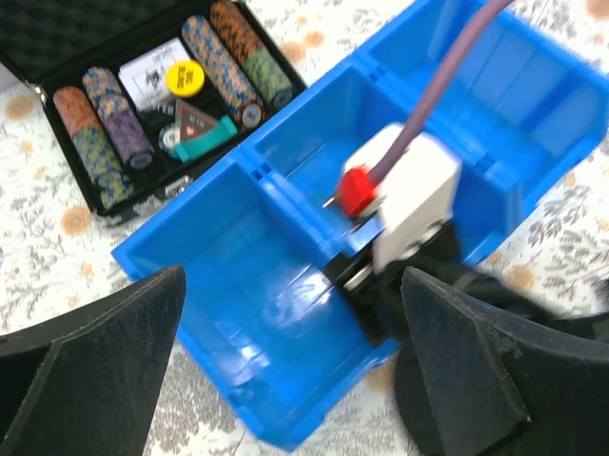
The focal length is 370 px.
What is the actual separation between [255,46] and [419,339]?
0.440 metres

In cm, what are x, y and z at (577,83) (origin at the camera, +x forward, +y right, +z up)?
(35.2, 26.7, 14.2)

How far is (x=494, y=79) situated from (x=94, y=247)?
1.690 ft

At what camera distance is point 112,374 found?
0.303 ft

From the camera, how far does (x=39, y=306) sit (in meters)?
0.440

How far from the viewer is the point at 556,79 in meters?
0.367

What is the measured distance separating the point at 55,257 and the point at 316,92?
1.213ft

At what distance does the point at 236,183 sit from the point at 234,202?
1.19 inches

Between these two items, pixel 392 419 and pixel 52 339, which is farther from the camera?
pixel 392 419

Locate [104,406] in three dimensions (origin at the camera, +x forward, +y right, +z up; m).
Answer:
(0.088, -0.046, -0.042)

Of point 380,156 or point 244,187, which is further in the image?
point 244,187

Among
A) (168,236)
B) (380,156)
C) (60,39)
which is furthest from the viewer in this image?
(60,39)

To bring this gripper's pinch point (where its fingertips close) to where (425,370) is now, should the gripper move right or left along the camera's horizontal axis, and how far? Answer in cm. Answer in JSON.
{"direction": "right", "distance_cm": 4.4}

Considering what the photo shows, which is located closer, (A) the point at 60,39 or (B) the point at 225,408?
(B) the point at 225,408

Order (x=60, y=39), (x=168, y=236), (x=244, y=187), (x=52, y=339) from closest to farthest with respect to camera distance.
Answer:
1. (x=52, y=339)
2. (x=168, y=236)
3. (x=244, y=187)
4. (x=60, y=39)

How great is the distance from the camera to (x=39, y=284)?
17.62 inches

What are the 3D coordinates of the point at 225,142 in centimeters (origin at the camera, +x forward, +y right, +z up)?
(44.0, -8.5, 10.5)

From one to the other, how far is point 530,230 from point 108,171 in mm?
495

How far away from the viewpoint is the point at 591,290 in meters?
0.406

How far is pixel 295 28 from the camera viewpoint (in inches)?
20.64

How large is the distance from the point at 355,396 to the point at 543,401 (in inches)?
14.10

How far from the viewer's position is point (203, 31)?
47.5 centimetres

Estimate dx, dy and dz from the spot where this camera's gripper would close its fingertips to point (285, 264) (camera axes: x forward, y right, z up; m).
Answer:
(0.282, -0.011, -0.020)

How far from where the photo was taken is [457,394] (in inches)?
3.92

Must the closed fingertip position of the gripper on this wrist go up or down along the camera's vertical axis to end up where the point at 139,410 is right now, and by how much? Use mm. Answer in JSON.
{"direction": "down", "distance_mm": 35}

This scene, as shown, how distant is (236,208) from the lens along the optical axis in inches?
16.17

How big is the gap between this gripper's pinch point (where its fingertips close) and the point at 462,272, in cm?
11.9
